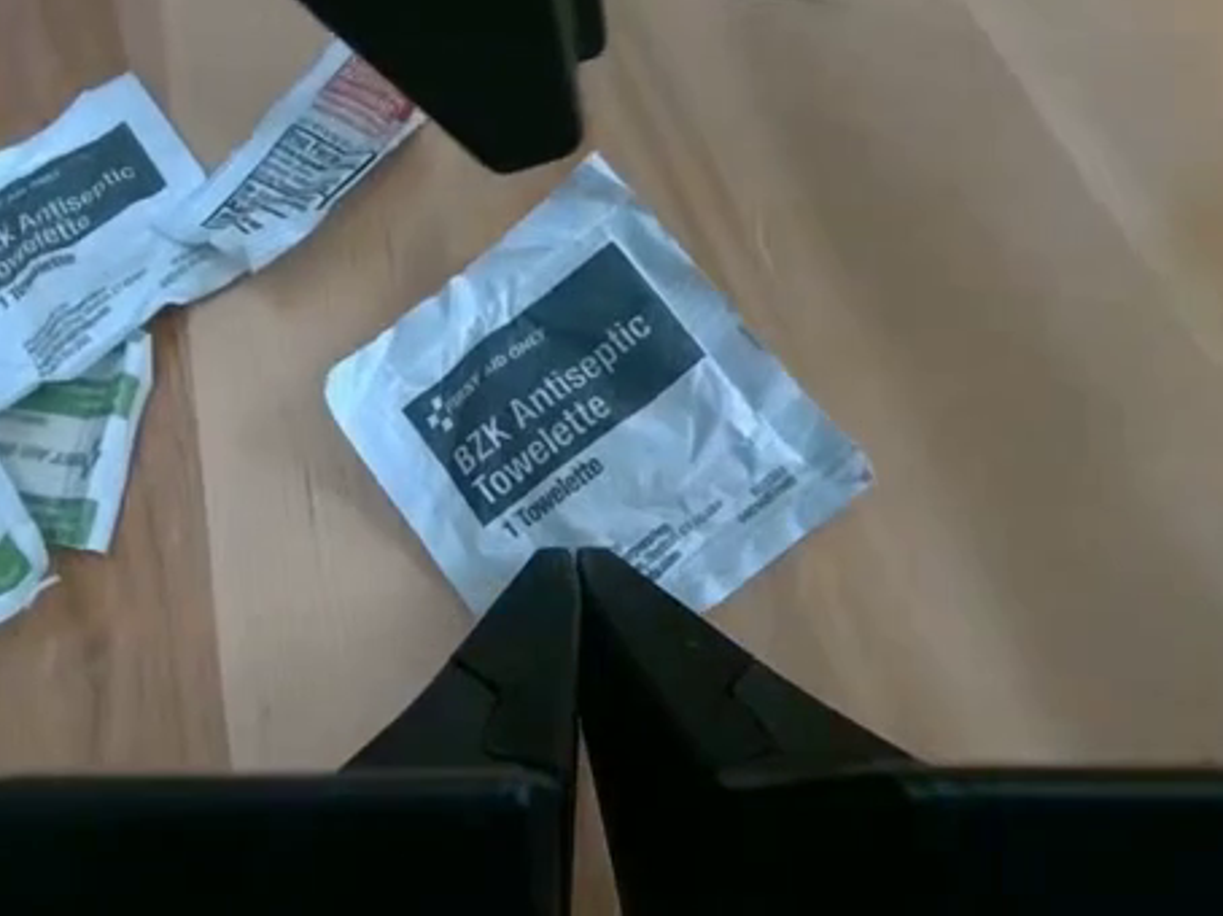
1. Could a parallel gripper set to 3 cm close around the white packet at (572, 413)? Reply YES or NO.
NO
